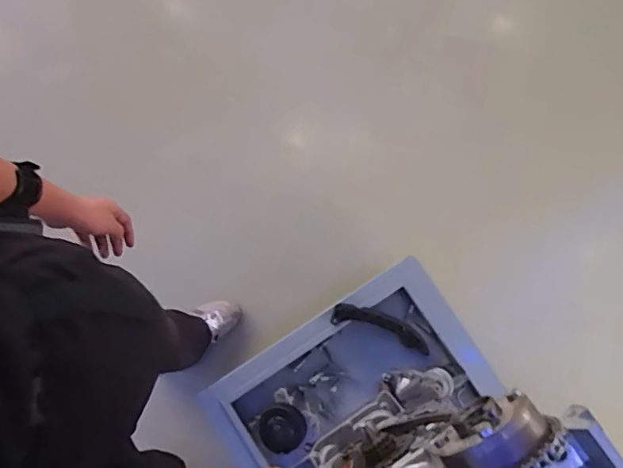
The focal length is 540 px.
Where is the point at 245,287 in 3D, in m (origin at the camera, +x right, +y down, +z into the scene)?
(-0.237, 0.191, 1.919)

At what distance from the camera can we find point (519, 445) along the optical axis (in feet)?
1.241

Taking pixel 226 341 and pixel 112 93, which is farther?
pixel 112 93

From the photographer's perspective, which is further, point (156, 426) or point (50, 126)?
point (50, 126)

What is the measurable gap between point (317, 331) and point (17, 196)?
2.571 ft

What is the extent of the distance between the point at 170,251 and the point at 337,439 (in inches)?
45.49

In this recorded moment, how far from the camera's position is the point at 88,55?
1.753 meters

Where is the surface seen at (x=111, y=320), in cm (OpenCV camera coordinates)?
(-20.6, 8.9, 55.2)

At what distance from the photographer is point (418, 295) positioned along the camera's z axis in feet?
4.251

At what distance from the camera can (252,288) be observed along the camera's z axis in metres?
1.930

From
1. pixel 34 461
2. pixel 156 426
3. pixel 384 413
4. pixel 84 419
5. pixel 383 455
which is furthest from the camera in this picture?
pixel 156 426

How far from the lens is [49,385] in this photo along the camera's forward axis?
45.3 centimetres

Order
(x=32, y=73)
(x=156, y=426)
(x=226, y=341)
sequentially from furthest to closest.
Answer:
(x=32, y=73) → (x=226, y=341) → (x=156, y=426)

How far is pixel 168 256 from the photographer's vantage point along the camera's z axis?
1864 mm

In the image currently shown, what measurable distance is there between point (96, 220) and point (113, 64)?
1243 mm

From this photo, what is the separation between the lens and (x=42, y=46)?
170.9cm

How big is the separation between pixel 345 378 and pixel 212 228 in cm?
86.9

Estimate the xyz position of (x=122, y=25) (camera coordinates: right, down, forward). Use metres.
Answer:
(-0.622, -0.684, 1.766)

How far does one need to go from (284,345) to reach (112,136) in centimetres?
99.6

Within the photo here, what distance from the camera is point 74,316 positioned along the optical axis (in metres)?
0.488

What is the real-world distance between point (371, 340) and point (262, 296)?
70.6cm

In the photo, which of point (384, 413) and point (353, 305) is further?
point (353, 305)

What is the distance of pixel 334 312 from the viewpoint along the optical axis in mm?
1253
